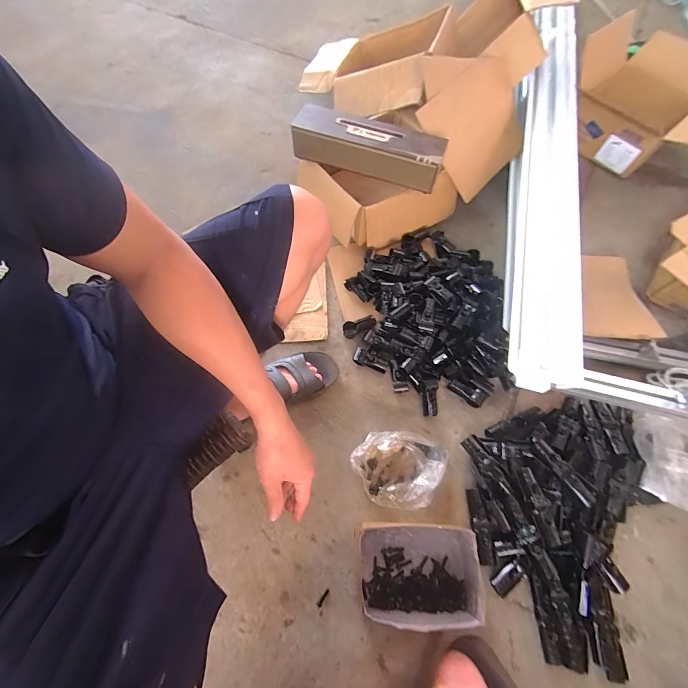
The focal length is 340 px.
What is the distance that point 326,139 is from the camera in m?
0.86

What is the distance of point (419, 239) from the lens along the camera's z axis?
0.95 metres

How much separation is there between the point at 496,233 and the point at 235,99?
1201 mm

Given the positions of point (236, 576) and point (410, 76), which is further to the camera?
point (410, 76)

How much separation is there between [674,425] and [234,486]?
900 millimetres

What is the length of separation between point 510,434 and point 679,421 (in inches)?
12.91

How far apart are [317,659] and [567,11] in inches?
76.75

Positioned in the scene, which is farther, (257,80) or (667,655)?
(257,80)

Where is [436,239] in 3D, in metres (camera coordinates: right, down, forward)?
(0.258, -0.291, 0.950)

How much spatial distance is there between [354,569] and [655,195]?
1439mm

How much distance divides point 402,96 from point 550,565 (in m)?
1.20

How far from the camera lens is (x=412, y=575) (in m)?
0.63

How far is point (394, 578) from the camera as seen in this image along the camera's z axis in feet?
2.05

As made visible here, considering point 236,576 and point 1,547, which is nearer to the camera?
point 1,547

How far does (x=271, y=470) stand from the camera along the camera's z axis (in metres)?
0.45

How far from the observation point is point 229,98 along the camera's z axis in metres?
1.43

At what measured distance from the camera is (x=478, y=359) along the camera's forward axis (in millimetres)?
785

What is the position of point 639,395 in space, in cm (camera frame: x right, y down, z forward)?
(56.1, 9.7, 64.9)

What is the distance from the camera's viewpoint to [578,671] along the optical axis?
56.8cm

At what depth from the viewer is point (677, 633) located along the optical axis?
608 mm

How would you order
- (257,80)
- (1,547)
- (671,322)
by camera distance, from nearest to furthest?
(1,547) → (671,322) → (257,80)

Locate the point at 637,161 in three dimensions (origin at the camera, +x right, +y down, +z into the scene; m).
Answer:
(0.943, -0.588, 1.102)

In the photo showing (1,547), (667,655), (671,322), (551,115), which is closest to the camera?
(1,547)
